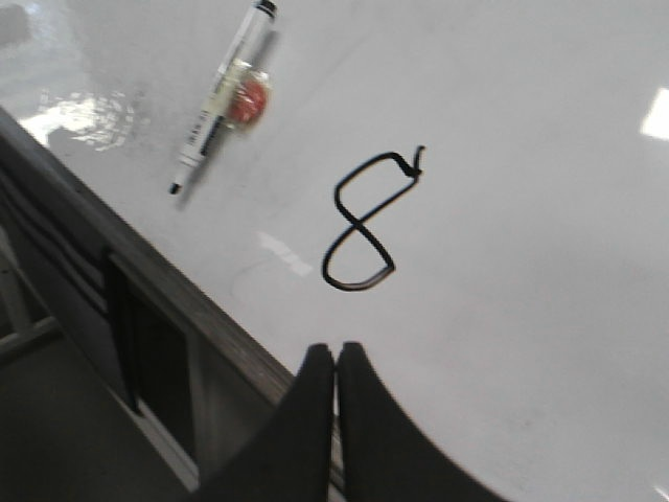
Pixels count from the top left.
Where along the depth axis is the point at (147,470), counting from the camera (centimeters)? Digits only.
106.7
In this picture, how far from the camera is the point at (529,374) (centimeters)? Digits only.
23.4
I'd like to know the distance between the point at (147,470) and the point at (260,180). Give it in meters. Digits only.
0.965
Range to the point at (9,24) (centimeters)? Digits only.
52.7
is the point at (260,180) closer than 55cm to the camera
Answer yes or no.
Yes
